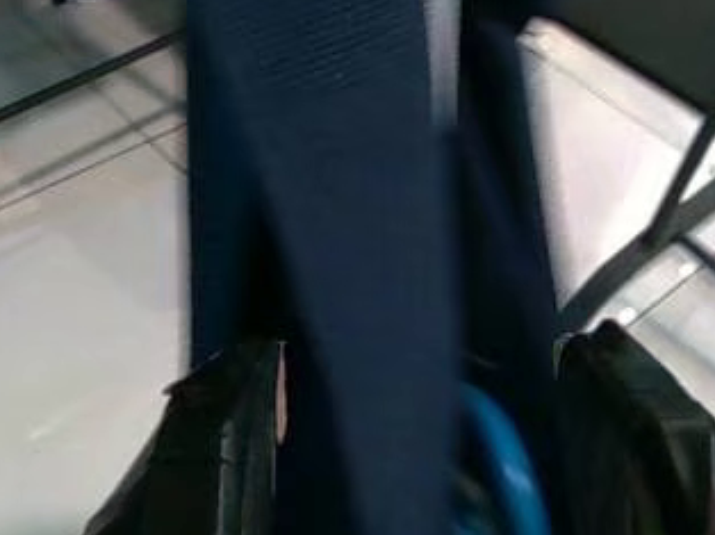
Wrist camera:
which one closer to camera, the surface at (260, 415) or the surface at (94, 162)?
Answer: The surface at (260, 415).
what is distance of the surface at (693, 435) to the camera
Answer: Approximately 3.2 in.
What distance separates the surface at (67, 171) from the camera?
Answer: Approximately 43.1 in.
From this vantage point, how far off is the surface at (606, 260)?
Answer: Approximately 41.7 in.
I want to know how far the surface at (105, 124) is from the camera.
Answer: Approximately 45.6 in.
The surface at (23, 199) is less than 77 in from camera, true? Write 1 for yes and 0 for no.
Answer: 1
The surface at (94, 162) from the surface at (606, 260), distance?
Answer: Approximately 24.3 in.
